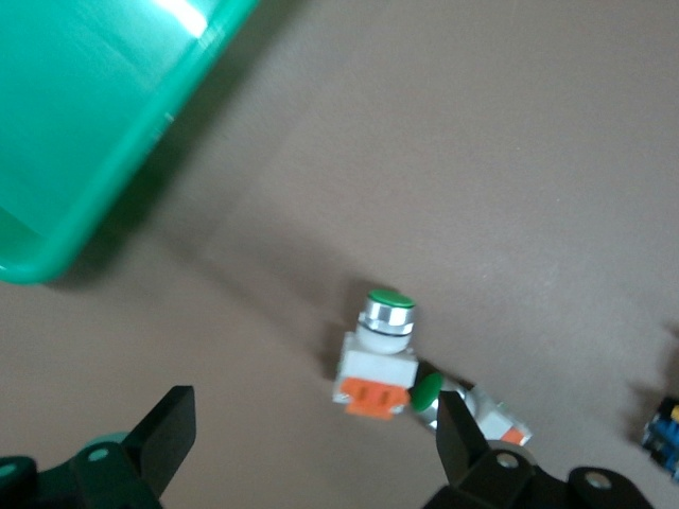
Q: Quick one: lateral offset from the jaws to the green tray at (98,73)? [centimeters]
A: Maybe 11.6 cm left.
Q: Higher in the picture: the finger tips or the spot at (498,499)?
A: In the picture, the finger tips appear higher than the spot at (498,499).
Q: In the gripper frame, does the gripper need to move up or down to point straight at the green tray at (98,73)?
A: The gripper should go up.
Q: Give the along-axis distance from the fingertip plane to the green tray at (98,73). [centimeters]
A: Looks like 6.0 cm.
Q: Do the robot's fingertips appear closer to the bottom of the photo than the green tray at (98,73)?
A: Yes.
